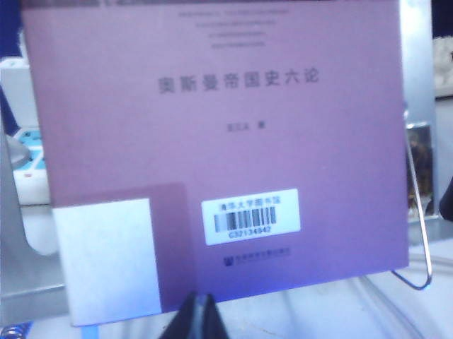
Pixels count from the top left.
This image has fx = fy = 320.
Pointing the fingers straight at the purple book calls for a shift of 0 centimeters to the right and 3 centimeters up.
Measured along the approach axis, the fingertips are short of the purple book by 5 centimeters.
